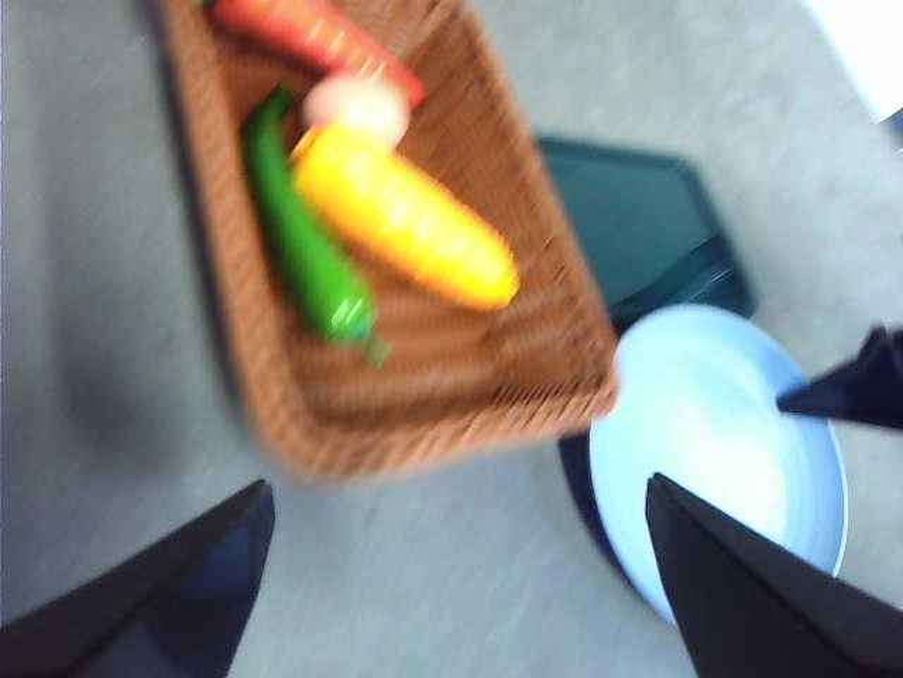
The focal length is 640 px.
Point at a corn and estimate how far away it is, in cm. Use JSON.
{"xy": [377, 201], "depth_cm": 32.2}
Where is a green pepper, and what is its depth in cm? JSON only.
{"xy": [330, 293], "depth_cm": 29.8}
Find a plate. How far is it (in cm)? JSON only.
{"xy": [694, 417], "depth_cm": 44.7}
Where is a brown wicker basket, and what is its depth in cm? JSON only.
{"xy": [469, 380], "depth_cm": 36.1}
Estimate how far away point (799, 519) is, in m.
0.43
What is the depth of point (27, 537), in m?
0.24
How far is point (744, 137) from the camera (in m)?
0.69
